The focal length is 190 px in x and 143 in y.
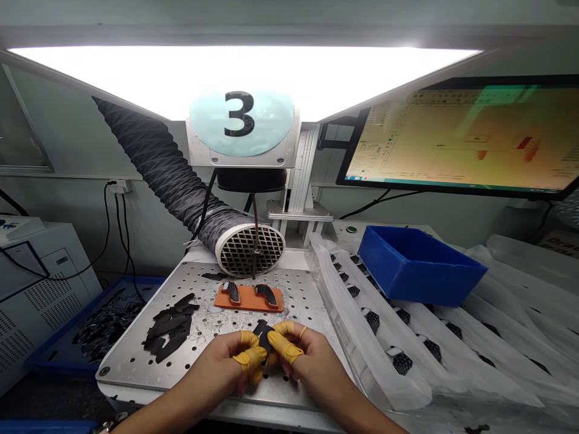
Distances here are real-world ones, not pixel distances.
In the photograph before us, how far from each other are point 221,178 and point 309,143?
32.2 centimetres

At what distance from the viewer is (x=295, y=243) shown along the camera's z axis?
0.62 m

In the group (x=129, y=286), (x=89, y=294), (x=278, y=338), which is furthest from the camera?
(x=129, y=286)

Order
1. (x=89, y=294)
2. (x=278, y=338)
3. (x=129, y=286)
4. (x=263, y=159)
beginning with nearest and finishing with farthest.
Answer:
(x=263, y=159), (x=278, y=338), (x=89, y=294), (x=129, y=286)

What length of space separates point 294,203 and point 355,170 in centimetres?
17.5

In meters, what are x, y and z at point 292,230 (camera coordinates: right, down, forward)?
(0.006, 0.063, 0.719)

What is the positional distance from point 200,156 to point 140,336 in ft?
1.17

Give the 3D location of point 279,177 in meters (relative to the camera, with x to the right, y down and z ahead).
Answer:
(-0.012, -0.061, 0.225)

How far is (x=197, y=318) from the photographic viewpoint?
0.972 feet

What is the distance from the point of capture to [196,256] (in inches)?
18.68

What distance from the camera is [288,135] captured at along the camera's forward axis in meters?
0.16

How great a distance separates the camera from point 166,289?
342 mm

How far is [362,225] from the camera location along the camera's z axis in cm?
72.1

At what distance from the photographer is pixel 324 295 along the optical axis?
410mm

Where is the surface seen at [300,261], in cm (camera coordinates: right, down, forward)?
(2.5, 15.7, 53.2)

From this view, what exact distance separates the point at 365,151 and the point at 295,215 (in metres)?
0.24

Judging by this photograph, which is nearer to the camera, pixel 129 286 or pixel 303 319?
pixel 303 319

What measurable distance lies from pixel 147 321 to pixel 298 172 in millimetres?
507

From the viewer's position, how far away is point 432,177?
50.7 cm

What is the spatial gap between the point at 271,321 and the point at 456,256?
13.35 inches

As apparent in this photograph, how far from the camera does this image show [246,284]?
1.312 ft

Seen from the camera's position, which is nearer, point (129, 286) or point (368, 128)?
point (368, 128)

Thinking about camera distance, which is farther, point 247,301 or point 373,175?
point 373,175
